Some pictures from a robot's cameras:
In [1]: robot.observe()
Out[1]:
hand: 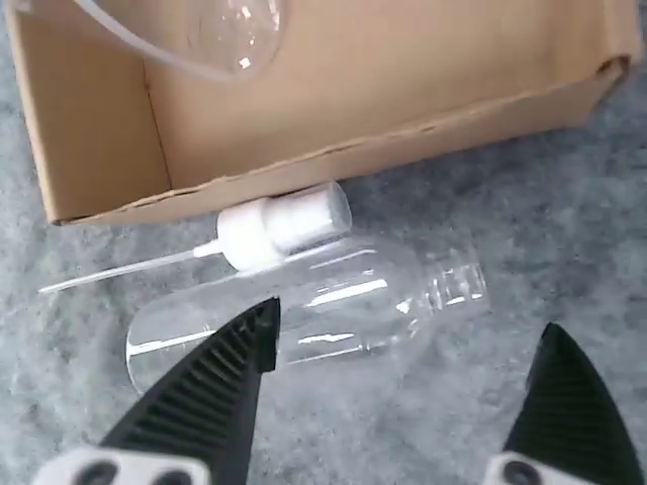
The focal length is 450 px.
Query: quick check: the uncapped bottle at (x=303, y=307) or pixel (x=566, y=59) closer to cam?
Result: pixel (x=566, y=59)
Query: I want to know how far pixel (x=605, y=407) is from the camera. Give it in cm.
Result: 8.9 cm
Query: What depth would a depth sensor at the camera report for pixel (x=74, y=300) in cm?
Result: 19.9 cm
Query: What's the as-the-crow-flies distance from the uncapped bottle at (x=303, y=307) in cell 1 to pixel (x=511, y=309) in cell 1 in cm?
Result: 6.8 cm
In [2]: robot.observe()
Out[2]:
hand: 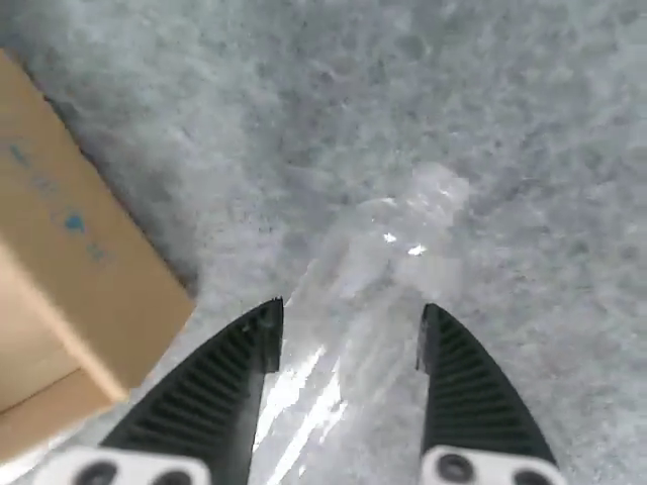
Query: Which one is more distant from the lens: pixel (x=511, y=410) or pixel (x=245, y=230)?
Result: pixel (x=245, y=230)
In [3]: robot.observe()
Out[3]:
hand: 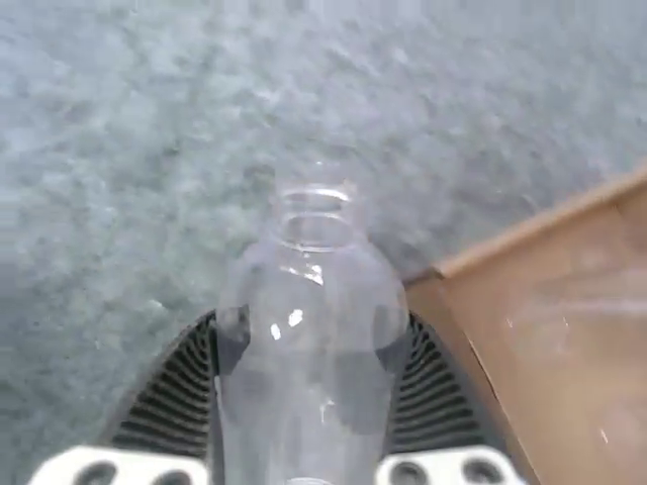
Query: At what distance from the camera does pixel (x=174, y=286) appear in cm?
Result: 20.6 cm
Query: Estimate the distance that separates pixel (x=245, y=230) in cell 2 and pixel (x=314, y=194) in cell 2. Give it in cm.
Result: 2.9 cm
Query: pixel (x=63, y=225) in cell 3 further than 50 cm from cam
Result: no
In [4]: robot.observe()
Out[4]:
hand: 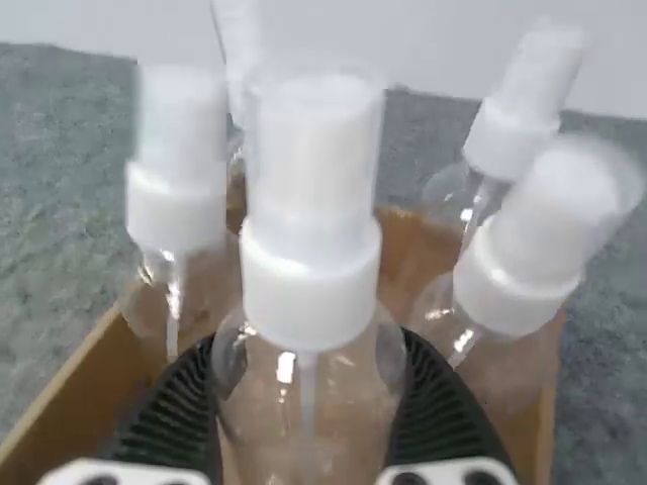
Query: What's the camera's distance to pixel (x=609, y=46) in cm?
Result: 38.9 cm
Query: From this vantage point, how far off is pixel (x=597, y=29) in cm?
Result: 38.1 cm
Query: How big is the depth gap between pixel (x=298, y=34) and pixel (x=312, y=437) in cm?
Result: 34.6 cm
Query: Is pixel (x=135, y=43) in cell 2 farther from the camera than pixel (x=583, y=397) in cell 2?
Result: no
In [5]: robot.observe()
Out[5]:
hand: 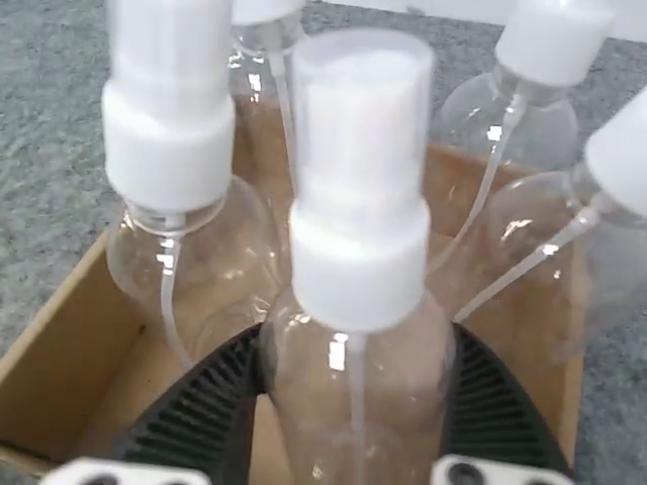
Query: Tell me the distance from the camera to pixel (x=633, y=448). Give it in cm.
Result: 16.7 cm
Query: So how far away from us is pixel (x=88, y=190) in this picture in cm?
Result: 22.2 cm
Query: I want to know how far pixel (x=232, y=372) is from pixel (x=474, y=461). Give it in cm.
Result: 5.7 cm
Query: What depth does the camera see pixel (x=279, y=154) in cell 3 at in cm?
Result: 23.0 cm
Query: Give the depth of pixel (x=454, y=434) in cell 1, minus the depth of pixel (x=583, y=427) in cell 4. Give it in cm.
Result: -7.7 cm
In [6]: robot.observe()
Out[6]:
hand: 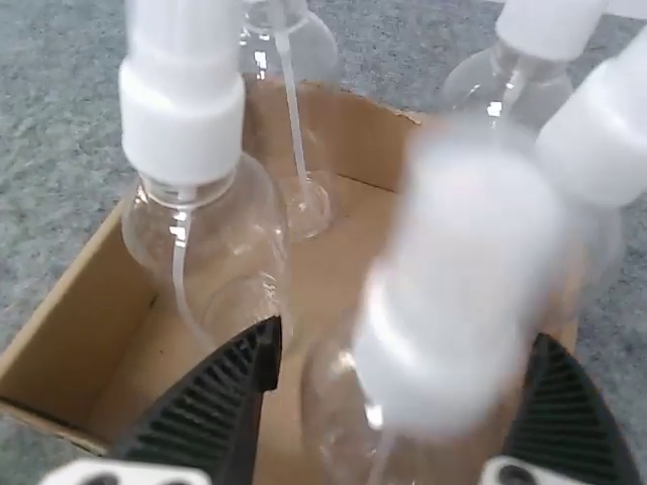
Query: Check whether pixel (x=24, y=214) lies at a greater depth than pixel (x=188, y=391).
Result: yes
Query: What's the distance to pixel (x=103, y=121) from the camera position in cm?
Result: 24.1 cm
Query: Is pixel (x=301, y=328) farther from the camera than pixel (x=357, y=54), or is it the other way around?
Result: pixel (x=357, y=54)
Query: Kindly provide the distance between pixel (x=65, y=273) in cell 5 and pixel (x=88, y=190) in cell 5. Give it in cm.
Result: 4.6 cm
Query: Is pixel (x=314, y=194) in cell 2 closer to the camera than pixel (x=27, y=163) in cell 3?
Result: yes
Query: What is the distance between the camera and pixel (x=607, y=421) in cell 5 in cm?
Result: 17.2 cm
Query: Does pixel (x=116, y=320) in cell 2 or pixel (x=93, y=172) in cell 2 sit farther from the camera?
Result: pixel (x=93, y=172) in cell 2
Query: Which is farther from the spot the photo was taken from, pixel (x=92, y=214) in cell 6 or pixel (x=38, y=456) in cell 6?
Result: pixel (x=92, y=214) in cell 6
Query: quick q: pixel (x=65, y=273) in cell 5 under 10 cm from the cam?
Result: no
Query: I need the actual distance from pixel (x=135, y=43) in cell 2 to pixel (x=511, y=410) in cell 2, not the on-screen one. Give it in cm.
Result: 14.6 cm
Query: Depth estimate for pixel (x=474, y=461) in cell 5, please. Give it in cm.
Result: 8.0 cm
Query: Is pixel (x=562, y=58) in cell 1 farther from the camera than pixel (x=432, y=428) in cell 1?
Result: no
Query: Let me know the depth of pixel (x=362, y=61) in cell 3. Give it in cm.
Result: 25.4 cm
